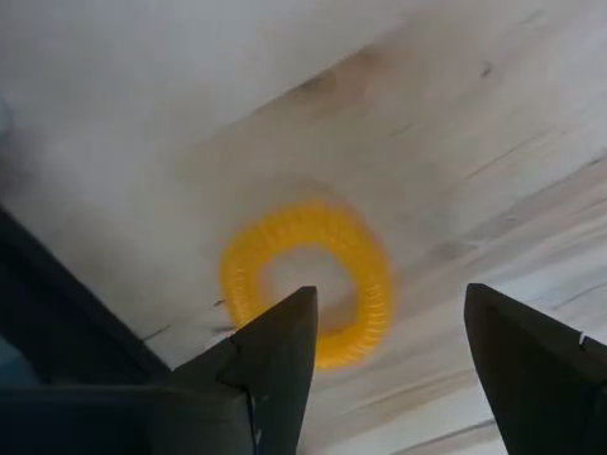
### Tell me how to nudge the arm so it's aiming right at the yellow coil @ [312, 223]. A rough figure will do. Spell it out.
two centimetres left, then two centimetres up

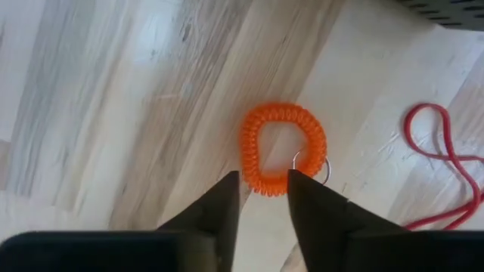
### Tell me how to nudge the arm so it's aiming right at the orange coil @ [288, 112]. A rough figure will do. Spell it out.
one centimetre right, then two centimetres up

